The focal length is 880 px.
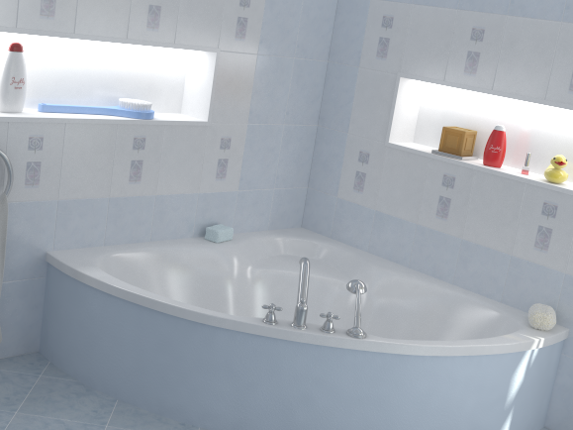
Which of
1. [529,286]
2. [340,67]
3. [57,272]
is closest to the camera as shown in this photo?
[57,272]

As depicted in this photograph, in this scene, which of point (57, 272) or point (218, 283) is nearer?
point (57, 272)

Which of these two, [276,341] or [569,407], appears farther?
[569,407]

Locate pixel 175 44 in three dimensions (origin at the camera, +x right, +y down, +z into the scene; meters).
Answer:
(-0.48, -0.74, 3.78)

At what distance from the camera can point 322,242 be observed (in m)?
4.48

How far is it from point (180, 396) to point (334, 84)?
6.31ft

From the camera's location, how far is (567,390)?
371 cm

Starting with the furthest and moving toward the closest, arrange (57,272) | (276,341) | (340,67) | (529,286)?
1. (340,67)
2. (529,286)
3. (57,272)
4. (276,341)

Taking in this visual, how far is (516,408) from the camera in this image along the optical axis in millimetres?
3545

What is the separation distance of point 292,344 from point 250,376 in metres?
0.20

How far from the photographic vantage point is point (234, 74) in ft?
13.4

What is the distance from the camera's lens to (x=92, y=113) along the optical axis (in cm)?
370

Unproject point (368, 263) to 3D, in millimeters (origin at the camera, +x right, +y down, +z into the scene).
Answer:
(392, 230, 4226)

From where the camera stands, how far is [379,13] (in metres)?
4.27

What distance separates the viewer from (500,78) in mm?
3841

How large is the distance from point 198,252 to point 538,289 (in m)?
1.50

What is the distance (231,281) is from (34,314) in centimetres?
91

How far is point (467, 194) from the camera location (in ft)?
13.1

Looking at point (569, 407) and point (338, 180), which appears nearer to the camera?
point (569, 407)

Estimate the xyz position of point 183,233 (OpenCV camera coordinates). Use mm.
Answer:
(-485, 86, 4116)

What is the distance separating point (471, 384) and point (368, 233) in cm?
121

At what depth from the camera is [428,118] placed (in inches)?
171

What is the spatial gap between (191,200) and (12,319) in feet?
3.27
